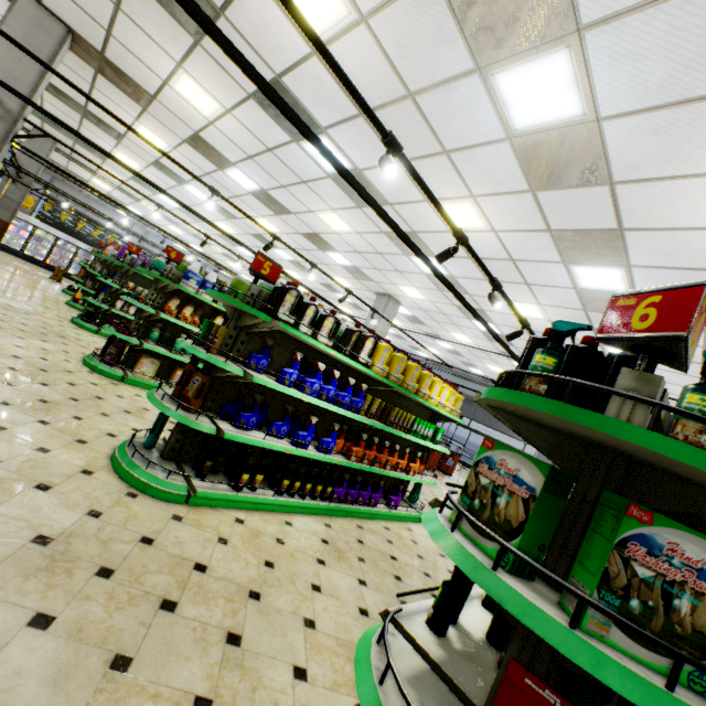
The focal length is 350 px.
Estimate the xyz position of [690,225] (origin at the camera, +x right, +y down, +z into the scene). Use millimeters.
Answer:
(3901, -1475, 4086)

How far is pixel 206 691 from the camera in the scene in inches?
69.1

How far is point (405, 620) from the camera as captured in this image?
68.6 inches

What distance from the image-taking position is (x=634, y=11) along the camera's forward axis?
8.44 ft

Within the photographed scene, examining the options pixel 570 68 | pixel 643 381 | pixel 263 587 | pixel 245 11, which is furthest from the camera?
pixel 245 11

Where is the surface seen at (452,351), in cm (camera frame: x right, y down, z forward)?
(462, -8, 1633)

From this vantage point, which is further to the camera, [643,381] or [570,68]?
[570,68]

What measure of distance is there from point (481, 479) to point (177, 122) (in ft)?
29.6

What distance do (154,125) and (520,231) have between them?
8.16 m

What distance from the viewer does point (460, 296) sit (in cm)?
351

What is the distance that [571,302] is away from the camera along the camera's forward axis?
23.1 ft

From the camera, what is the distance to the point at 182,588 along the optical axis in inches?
91.0

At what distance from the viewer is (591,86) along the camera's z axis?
3170mm

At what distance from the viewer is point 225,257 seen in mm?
20062

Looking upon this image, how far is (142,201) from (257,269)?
52.6 ft

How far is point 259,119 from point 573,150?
481cm

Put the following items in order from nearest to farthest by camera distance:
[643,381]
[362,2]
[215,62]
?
[643,381], [362,2], [215,62]

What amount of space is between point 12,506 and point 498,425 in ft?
74.1

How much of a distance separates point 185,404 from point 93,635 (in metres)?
1.83

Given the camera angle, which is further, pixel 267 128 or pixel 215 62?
pixel 267 128

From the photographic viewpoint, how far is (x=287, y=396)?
4.45 meters

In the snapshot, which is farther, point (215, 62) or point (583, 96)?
point (215, 62)

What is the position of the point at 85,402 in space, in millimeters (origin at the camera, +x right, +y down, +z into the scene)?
(-3425, 628, 4520)
